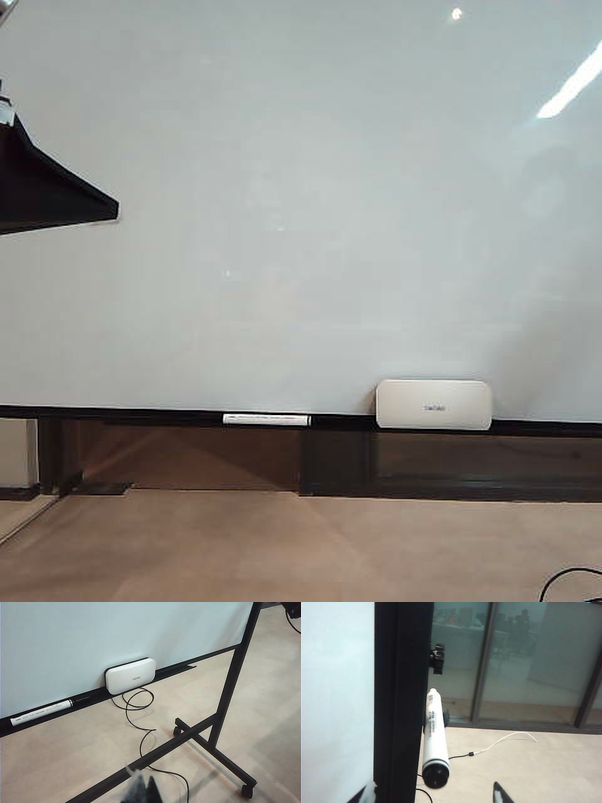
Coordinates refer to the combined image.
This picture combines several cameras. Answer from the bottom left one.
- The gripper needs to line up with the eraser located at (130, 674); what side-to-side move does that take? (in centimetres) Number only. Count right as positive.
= -7.7
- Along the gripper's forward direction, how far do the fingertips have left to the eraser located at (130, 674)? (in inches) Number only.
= 16.2
